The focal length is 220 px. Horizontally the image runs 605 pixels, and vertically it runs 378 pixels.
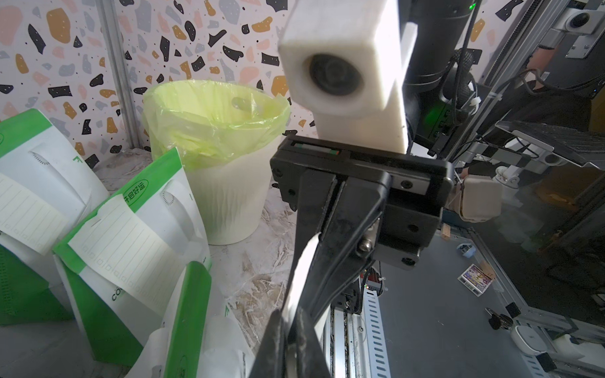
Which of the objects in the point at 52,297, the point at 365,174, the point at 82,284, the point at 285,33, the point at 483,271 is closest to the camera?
the point at 285,33

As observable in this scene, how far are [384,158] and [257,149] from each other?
324mm

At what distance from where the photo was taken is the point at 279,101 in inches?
19.67

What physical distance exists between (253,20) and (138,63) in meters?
0.380

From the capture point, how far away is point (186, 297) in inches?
6.99

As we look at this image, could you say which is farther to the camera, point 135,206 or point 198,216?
point 198,216

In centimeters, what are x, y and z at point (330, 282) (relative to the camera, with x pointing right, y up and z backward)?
(1.5, -4.9, -12.5)

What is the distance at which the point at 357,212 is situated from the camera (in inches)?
4.35

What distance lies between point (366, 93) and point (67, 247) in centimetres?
26.9

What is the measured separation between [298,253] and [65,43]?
0.787 meters

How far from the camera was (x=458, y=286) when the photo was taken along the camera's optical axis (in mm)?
646

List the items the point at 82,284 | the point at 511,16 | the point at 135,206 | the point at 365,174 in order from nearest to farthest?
the point at 365,174 < the point at 82,284 < the point at 135,206 < the point at 511,16

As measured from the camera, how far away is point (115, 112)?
0.694m

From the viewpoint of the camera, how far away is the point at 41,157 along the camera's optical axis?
1.086 ft

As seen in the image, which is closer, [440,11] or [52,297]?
[440,11]

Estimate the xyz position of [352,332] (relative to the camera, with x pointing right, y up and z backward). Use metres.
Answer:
(0.104, -0.281, -0.470)

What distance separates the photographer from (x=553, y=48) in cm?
53.3

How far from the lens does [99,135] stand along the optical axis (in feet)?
2.165

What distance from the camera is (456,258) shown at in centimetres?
73.5

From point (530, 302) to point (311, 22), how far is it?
0.962m

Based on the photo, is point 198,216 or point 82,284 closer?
point 82,284

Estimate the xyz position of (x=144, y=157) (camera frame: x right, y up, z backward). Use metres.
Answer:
(-0.539, 0.098, -0.740)

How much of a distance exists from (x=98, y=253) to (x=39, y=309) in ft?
0.806
